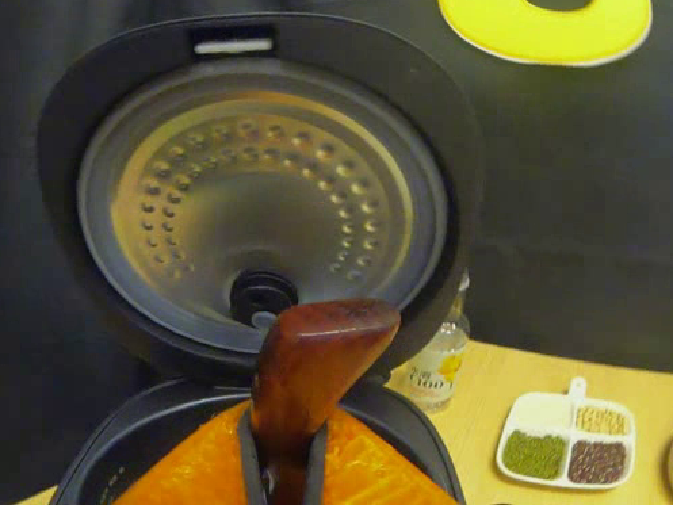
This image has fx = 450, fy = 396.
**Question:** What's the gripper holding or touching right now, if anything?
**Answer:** a reddish-brown wooden-looking handle

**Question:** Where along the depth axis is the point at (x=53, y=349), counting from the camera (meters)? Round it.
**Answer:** 0.67 metres

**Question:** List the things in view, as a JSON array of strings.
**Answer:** ["open rice cooker", "reddish-brown handle", "orange gripper pads", "clear bottle with a label", "white divided dish with grains or beans", "yellow rounded object", "light wooden table", "dark backdrop"]

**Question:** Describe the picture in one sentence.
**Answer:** A gripper with orange pads holds a reddish-brown wooden-looking handle in front of an open rice cooker on a light wooden table, with a bottle and a divided white dish off to the right.

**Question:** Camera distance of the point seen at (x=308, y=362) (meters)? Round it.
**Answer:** 0.10 metres

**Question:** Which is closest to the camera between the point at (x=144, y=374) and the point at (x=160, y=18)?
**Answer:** the point at (x=160, y=18)

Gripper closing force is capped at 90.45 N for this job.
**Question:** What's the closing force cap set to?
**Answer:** The closing force is capped at 90.45 N.

